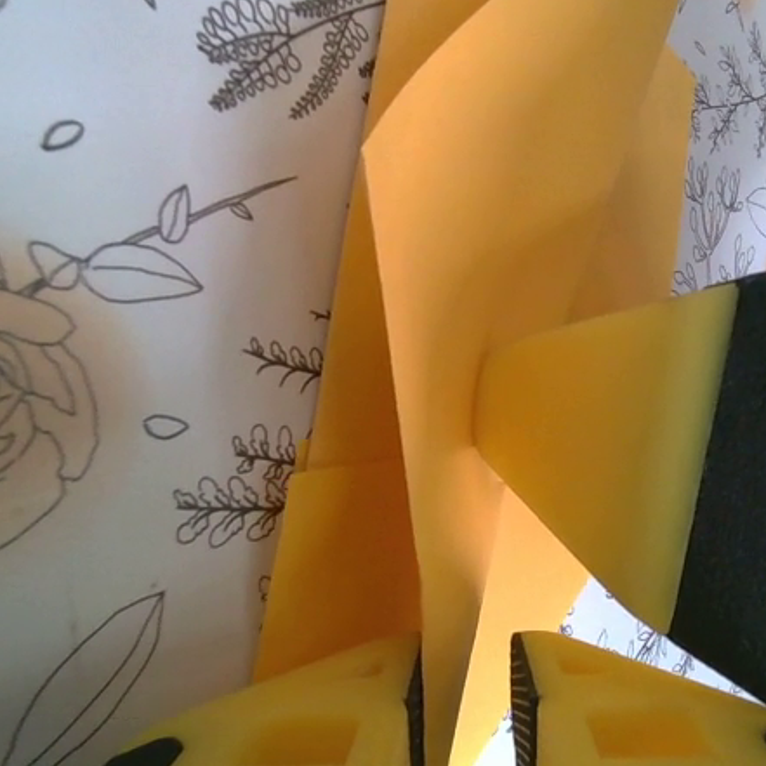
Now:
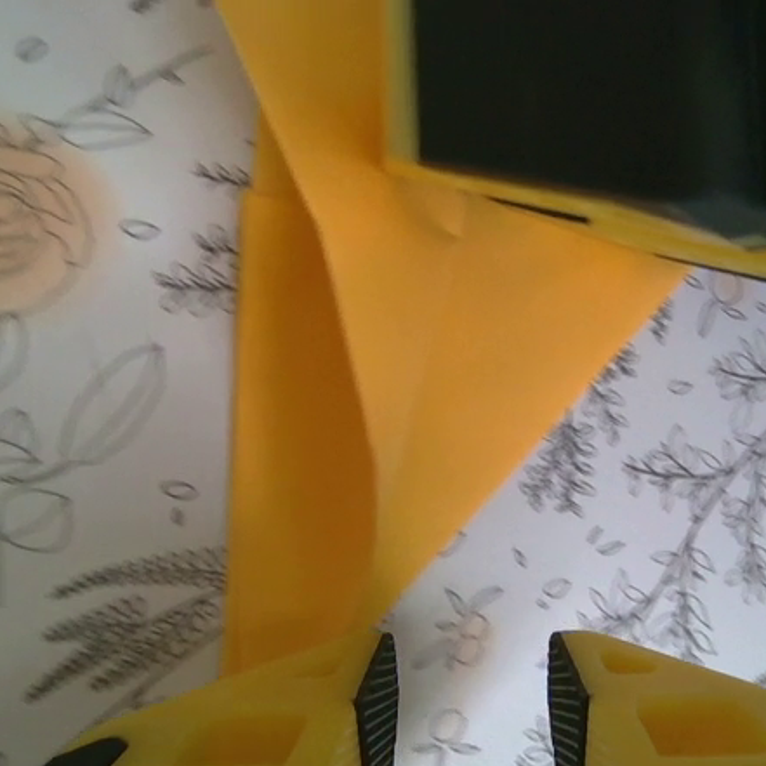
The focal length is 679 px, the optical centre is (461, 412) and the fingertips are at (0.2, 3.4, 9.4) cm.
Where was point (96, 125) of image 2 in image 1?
[132, 268]
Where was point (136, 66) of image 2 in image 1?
[200, 193]
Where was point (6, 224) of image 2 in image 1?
out of view
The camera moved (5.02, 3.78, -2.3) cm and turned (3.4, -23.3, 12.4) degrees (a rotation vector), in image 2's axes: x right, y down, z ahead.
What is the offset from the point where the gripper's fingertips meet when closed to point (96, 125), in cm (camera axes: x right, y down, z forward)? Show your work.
Same point in image 1: (132, 268)
Lens distortion: small
Without the rotation = (132, 268) rotated by (-3.4, 23.3, -12.4) degrees = (414, 360)
Shift in x = 414 - 96 = 318 px
Pixels from centre = 414 - 461 = -47 px
Depth = (focal length × move right - pixels from centre × move ahead) / shift = (679 × 5.02 - (-47) × (-2.3)) / 318 = (3408.58 - 108.1) / 318 = 3300.48 / 318 = 10.4 cm
Right of the camera ≈ -5.7 cm
Down from the camera ≈ -4.5 cm
From the fingertips = (right, down, depth) - fingertips = (-5.7, -4.5, 10.4) - (0.2, 3.4, 9.4) = (-5.9, -7.9, 1.0) cm
Is that point where the fingertips would close? no
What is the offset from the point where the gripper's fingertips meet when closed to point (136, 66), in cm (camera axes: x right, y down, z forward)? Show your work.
Same point in image 1: (200, 193)
Lens distortion: small
Without the rotation = (200, 193) rotated by (-3.4, 23.3, -12.4) degrees = (455, 279)
Shift in x = 455 - 136 = 319 px
Pixels from centre = 455 - 461 = -6 px
Depth = (focal length × move right - pixels from centre × move ahead) / shift = (679 × 5.02 - (-6) × (-2.3)) / 319 = (3408.58 - 13.8) / 319 = 3394.78 / 319 = 10.6 cm
Right of the camera = (x - centre x) × depth / focal length = (136 - 461) × 10.6 / 679 = -5.1 cm
Down from the camera = (y - centre y) × depth / focal length = (66 - 412) × 10.6 / 679 = -5.4 cm
From the fingertips = (right, down, depth) - fingertips = (-5.1, -5.4, 10.6) - (0.2, 3.4, 9.4) = (-5.3, -8.8, 1.2) cm
Is that point where the fingertips would close? no
